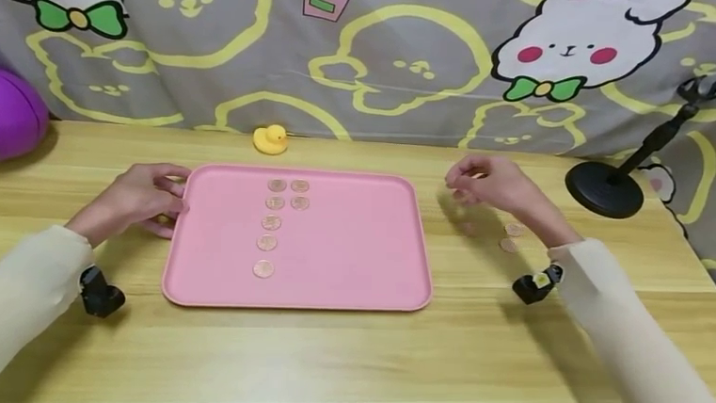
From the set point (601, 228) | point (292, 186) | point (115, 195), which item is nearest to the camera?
point (115, 195)

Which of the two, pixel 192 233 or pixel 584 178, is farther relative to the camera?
pixel 584 178

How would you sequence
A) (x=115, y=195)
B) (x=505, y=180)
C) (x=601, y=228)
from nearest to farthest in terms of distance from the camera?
(x=115, y=195)
(x=505, y=180)
(x=601, y=228)

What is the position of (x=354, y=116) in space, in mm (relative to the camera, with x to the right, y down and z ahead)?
(-6, -139, 642)

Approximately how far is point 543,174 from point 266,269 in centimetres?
46.6

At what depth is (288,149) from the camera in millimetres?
646

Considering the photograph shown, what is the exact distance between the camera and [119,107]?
23.38 inches

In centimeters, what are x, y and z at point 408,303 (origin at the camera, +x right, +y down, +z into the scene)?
(5.7, 12.8, 49.8)

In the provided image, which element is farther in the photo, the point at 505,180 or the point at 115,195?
the point at 505,180

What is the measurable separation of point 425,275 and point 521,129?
31.8 cm

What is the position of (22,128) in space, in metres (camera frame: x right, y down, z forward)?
(-0.396, -0.095, 0.501)

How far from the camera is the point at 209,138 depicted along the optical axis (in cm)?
64.0

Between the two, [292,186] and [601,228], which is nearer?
[292,186]

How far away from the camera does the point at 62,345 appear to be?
41.9 centimetres

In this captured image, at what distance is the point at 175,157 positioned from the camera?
1.989ft

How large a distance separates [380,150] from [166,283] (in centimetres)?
37.0

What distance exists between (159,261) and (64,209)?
0.461 ft

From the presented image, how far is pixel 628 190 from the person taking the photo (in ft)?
2.217

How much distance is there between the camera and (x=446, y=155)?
2.278ft

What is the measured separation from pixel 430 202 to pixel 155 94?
408 mm

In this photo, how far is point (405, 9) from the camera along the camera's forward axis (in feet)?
1.642

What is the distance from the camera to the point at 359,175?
0.626 meters

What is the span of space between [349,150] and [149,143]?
29.5 cm
